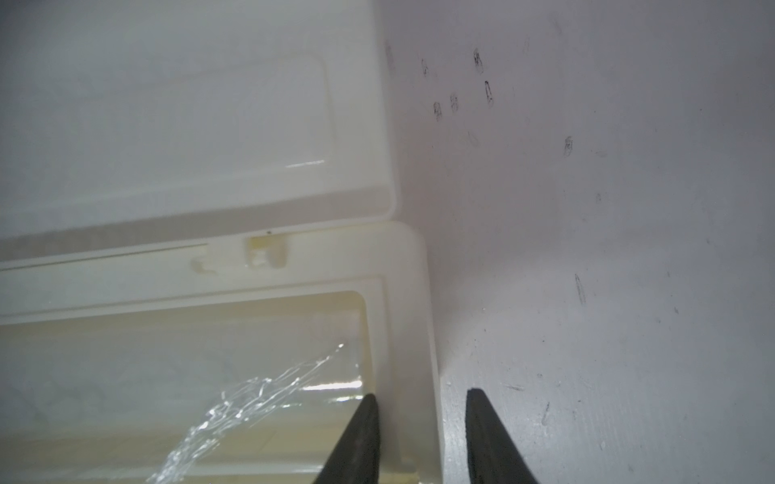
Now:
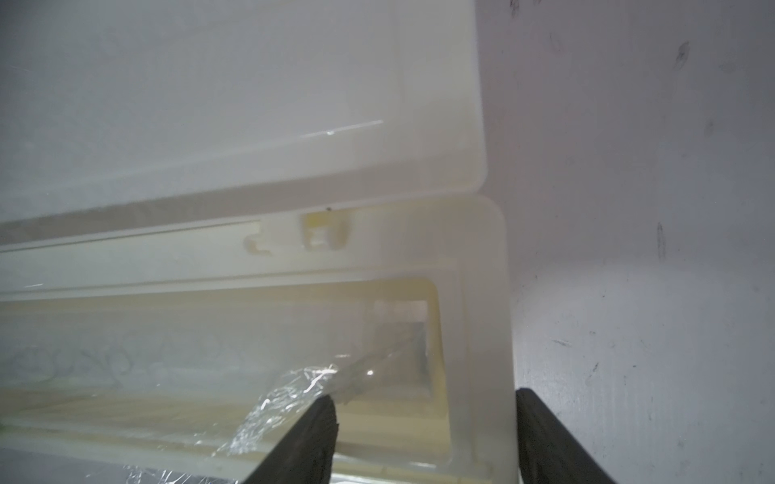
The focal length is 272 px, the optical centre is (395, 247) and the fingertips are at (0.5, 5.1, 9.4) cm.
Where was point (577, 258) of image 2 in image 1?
[511, 309]
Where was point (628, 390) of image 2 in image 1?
[578, 424]
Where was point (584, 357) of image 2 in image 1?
[537, 398]
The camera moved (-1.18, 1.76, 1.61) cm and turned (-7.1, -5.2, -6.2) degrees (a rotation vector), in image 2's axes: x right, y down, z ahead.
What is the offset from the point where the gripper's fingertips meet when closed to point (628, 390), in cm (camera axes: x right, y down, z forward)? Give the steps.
Match in image 1: (578, 424)
Lens distortion: small
Without the rotation = (578, 424) rotated by (7.1, 5.2, 6.2) degrees = (582, 408)
Shift in x = 582 - 628 = -46 px
Pixels from centre = 582 - 395 = 187 px
Depth = (focal length · move right - pixels from centre · move ahead) / shift = (272 · (-1.18) - 187 · 1.61) / (-46) = (-320.96 - 301.07) / (-46) = -622.03 / (-46) = 13.5 cm
Right of the camera ≈ 11.6 cm
Down from the camera ≈ 6.6 cm
Offset = (right, down, depth) - fingertips = (11.6, 6.6, 13.5) - (0.5, 5.1, 9.4) = (11.1, 1.5, 4.1) cm
Between the fingers? no
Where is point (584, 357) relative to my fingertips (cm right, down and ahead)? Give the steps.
Match in image 1: (537, 398)
Lens distortion: small
Without the rotation = (537, 398) rotated by (7.1, 5.2, 6.2) degrees = (544, 378)
Shift in x = 544 - 584 = -40 px
Pixels from centre = 544 - 395 = 149 px
Depth = (focal length · move right - pixels from centre · move ahead) / shift = (272 · (-1.18) - 149 · 1.61) / (-40) = (-320.96 - 239.89) / (-40) = -560.85 / (-40) = 14.0 cm
Right of the camera ≈ 9.8 cm
Down from the camera ≈ 5.3 cm
Offset = (right, down, depth) - fingertips = (9.8, 5.3, 14.0) - (0.5, 5.1, 9.4) = (9.3, 0.2, 4.6) cm
Between the fingers? no
